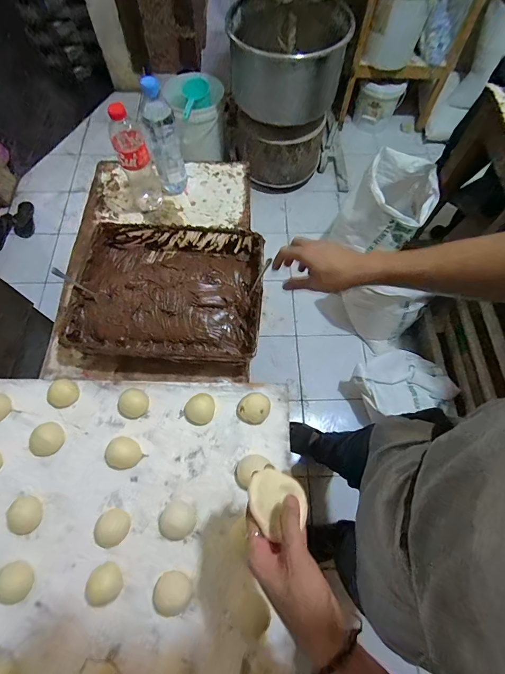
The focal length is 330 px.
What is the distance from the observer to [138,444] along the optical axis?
1.904 feet

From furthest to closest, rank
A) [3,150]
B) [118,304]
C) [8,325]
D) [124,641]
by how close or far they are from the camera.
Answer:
[3,150]
[8,325]
[118,304]
[124,641]

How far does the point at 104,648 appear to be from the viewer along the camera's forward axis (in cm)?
46.9

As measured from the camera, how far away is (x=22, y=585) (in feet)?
1.616

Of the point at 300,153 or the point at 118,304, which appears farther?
the point at 300,153

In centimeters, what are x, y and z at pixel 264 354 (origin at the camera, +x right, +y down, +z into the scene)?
(2.4, 3.4, 64.0)

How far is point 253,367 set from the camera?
0.637 metres

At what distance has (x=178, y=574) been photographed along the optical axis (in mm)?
504

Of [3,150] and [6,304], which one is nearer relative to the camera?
[6,304]

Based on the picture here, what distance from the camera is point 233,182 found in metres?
0.859

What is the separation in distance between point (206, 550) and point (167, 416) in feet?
0.724

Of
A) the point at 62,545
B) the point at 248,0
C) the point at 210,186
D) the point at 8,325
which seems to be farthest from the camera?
the point at 248,0

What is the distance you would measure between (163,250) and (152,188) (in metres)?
0.180

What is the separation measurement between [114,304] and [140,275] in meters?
0.079

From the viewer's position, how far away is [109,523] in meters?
0.533

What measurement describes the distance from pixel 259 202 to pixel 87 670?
0.921m

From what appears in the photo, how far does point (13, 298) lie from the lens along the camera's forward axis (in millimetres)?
1118

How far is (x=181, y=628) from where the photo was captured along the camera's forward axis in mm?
476

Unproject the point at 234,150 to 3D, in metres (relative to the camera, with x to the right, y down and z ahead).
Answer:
(-0.106, -1.085, 1.947)

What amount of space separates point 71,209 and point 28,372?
1275mm

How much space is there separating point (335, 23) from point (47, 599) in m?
2.230

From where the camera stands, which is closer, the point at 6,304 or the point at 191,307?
the point at 191,307

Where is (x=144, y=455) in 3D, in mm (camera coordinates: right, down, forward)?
(-186, 203, 574)
